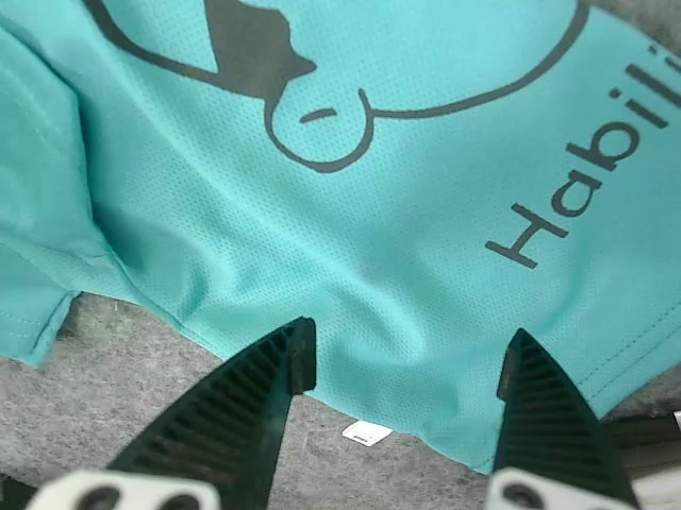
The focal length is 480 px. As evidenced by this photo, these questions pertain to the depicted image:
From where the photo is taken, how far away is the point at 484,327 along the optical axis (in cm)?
17.1

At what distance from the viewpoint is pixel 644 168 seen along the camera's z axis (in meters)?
0.137

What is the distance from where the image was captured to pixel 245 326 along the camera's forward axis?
16.7cm

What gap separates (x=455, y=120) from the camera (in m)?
0.132

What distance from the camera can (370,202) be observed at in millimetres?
145

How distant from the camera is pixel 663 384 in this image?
18.3cm

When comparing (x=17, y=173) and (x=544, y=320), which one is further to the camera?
(x=544, y=320)

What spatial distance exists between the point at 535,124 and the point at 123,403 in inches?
7.82

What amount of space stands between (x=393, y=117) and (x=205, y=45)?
0.051 meters

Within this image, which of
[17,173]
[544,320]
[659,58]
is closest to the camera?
[659,58]

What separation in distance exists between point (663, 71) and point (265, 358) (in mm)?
123

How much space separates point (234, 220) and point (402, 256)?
0.177 ft

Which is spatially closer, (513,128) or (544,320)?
(513,128)

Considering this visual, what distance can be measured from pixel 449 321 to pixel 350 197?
0.059 meters

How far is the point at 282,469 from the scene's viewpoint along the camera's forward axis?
0.762 feet

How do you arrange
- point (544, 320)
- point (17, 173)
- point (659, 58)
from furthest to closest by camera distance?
1. point (544, 320)
2. point (17, 173)
3. point (659, 58)

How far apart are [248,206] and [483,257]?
3.01 inches

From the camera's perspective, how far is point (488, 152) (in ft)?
0.449

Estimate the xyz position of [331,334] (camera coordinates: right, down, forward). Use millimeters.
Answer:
(-7, 27, 165)

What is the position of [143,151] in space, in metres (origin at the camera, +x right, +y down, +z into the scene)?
(-0.059, -0.030, 0.138)

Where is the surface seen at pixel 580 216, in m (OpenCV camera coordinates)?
(0.070, -0.012, 0.146)

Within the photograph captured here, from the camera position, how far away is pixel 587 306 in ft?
0.542
